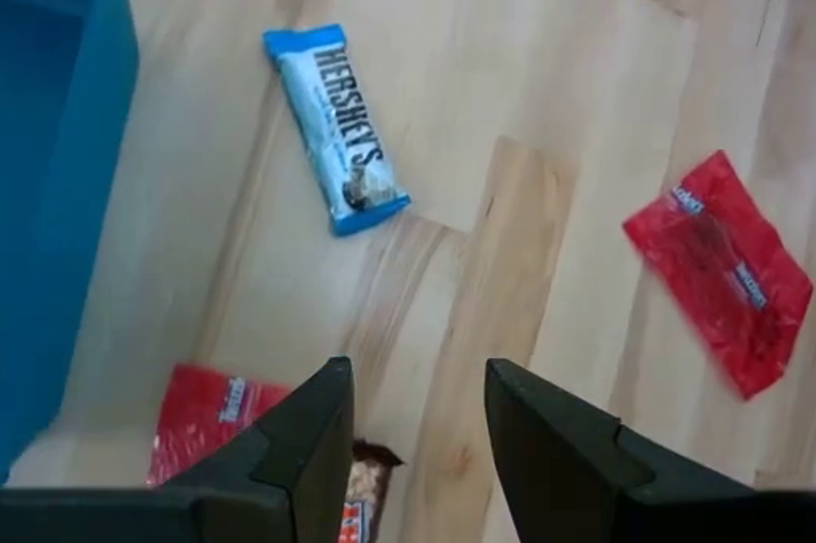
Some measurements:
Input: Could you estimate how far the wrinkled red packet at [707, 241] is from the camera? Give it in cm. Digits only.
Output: 24.7
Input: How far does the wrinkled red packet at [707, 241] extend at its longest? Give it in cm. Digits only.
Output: 10.4
